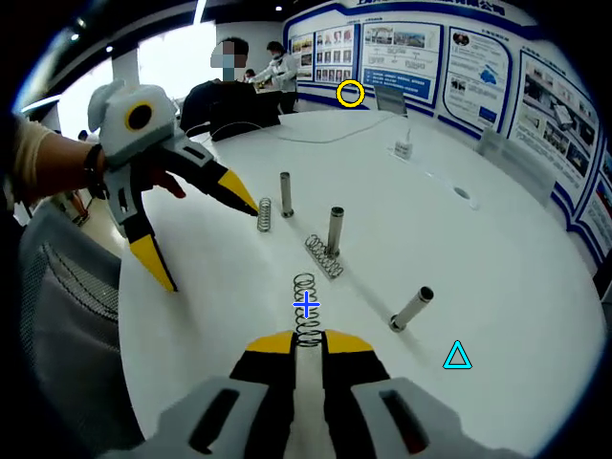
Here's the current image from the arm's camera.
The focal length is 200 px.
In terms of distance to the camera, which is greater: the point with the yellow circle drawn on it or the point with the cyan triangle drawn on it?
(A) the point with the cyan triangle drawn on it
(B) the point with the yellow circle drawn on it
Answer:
B
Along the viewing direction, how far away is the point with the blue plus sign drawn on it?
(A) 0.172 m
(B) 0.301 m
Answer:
A
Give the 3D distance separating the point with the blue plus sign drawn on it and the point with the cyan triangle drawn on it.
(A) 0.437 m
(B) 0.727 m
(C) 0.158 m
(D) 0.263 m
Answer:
C
